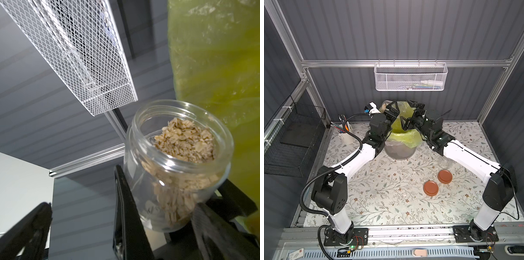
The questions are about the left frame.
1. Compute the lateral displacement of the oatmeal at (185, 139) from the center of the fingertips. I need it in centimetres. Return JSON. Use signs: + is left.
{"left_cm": -4.7}
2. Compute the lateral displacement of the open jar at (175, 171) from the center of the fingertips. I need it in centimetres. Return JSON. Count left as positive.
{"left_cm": -3.2}
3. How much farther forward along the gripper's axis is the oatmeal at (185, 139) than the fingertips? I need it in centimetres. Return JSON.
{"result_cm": 3.6}
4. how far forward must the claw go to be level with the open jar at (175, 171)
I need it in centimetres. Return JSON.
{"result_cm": 0.7}
